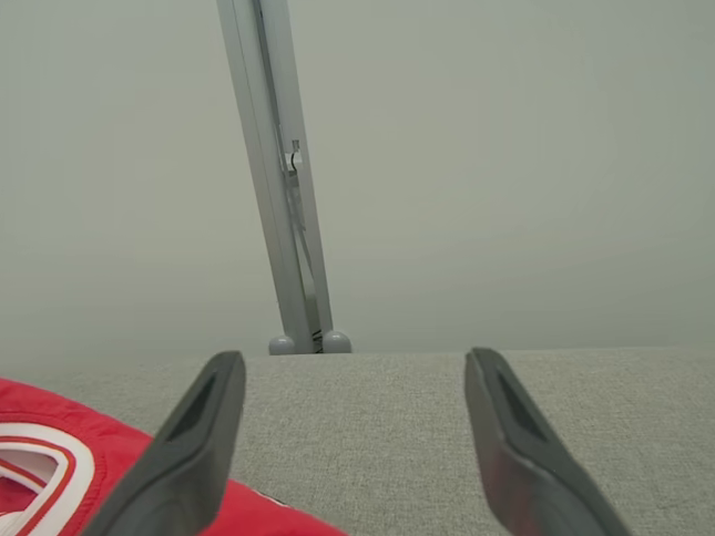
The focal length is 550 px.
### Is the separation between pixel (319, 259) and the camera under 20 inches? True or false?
false

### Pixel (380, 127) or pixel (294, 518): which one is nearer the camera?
pixel (294, 518)

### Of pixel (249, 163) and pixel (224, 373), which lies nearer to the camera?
pixel (224, 373)

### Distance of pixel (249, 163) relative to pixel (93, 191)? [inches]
8.7 inches

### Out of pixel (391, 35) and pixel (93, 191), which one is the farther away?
pixel (93, 191)

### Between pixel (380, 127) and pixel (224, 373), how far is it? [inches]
22.9 inches

